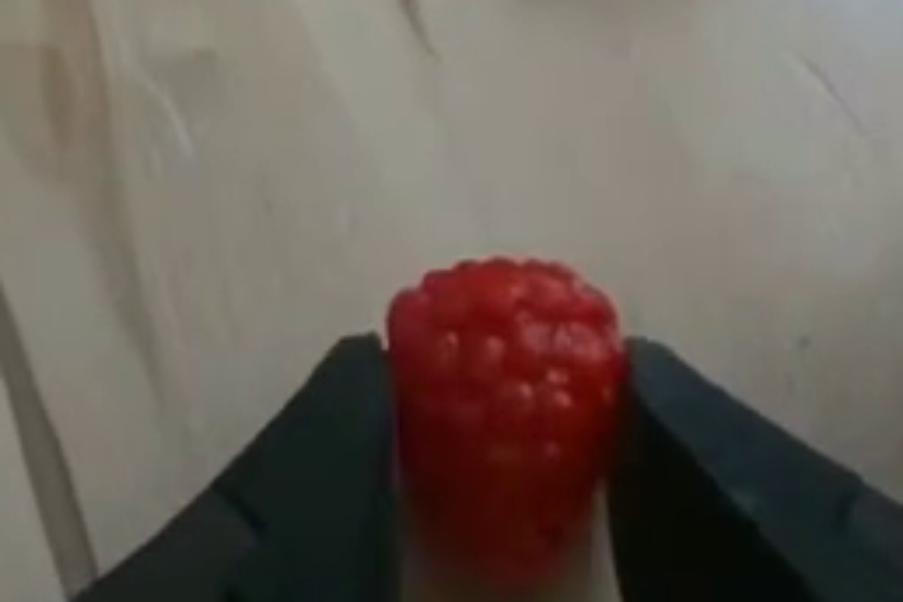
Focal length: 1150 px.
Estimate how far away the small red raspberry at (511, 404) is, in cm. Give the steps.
Real span: about 3.0 cm
Opposite edges: (494, 257), (533, 591)
Span in pixels = sqrt((533 - 494)^2 + (591 - 257)^2) = 336 px
Distance from the camera = focal length * real span / span in pixels = 1150 * 3.0 / 336 = 10.3 cm
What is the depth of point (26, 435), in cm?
11.2
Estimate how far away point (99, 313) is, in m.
0.118
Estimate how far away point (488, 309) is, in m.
0.098
